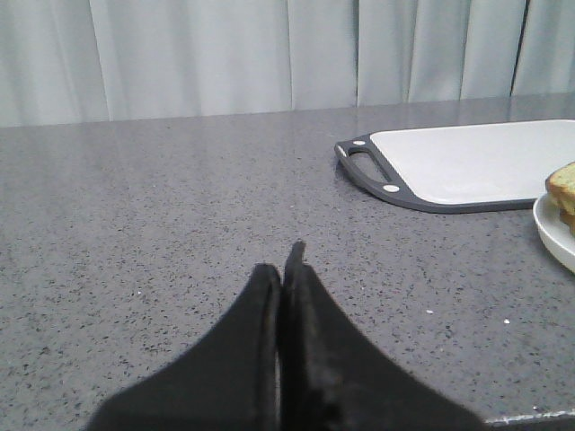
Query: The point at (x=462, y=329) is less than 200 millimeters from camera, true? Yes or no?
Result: No
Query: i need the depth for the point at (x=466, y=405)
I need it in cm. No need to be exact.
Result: Approximately 21 centimeters.
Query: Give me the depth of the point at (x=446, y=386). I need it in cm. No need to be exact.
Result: 22 centimeters or so.
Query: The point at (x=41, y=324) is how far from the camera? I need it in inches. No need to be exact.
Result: Roughly 11 inches from the viewpoint.
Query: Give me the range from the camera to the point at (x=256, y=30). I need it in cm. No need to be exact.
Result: The point at (x=256, y=30) sits about 72 centimeters away.
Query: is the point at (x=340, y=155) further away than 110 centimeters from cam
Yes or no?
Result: No
